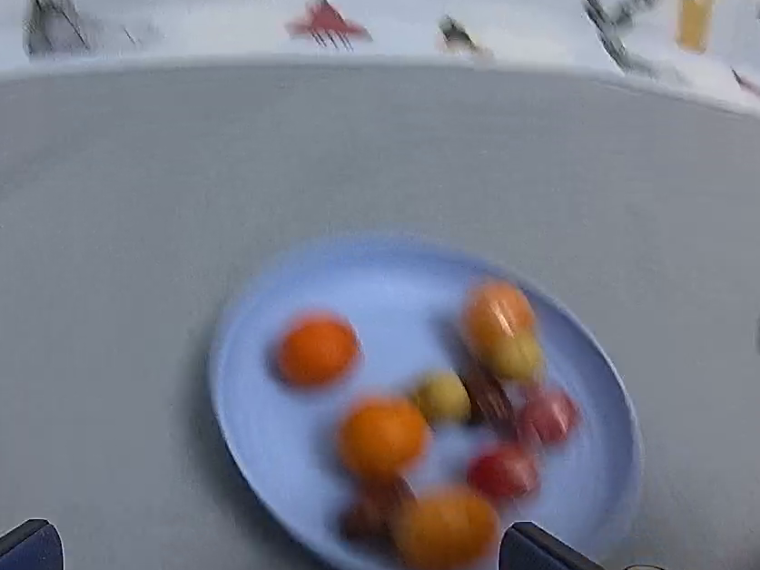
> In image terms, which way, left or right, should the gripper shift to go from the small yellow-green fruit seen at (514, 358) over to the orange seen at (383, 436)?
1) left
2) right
1
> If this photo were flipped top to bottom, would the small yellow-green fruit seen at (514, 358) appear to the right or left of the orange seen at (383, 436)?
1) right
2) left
1
